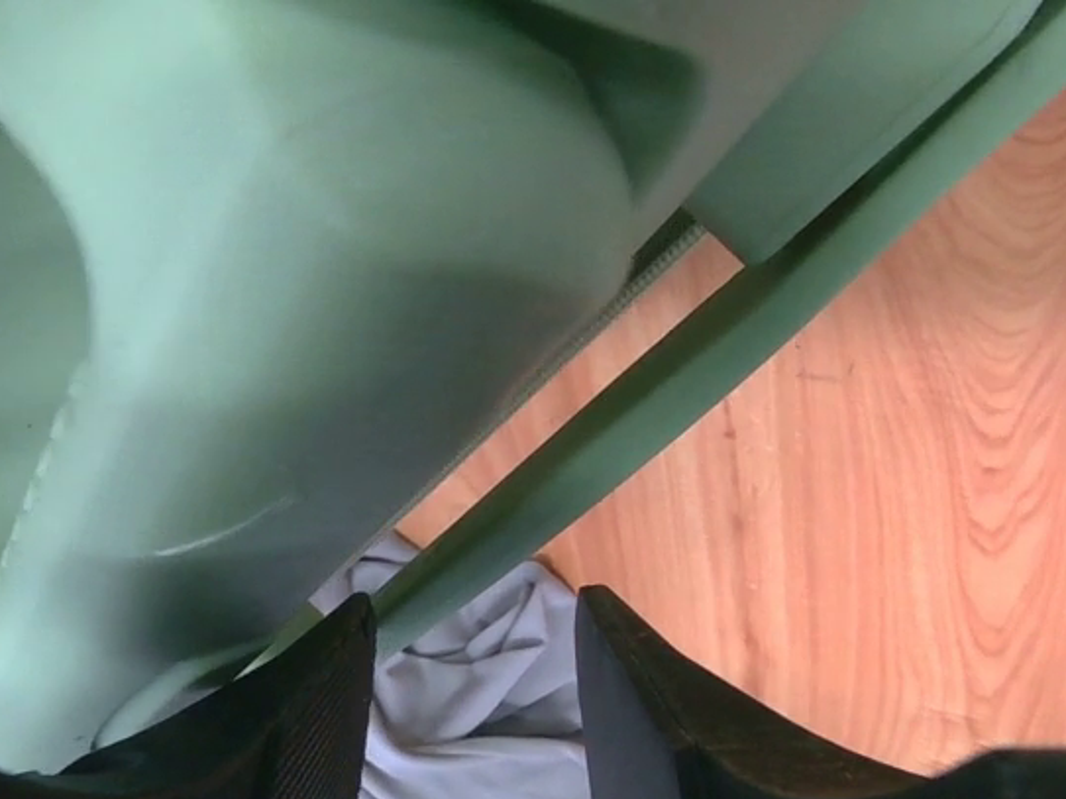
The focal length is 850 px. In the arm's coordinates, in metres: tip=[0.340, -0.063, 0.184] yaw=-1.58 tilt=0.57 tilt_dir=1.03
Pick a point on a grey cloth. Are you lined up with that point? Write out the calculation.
Grey cloth: at (474, 780)
Going straight down, the gripper lands at: (476, 585)
Offset right in the picture ≈ -0.062 m
Offset up in the picture ≈ -0.224 m
Picture right, in the arm's axes = (cos(yaw), sin(yaw)) = (cos(-1.58), sin(-1.58)) = (-0.009, -1.000)
Picture up, in the arm's axes = (-sin(yaw), cos(yaw)) = (1.000, -0.009)
Move = offset right × picture right + offset up × picture up = -0.062 × (-0.009, -1.000) + (-0.224) × (1.000, -0.009) = (-0.223, 0.064) m
Target = tip + move = (0.340, -0.063) + (-0.223, 0.064) = (0.117, 0.001) m
Distance to move = √((-0.223)² + 0.064²) = 0.232 m
Lined up (within 0.02 m)? 0.232 ≥ 0.02, so no
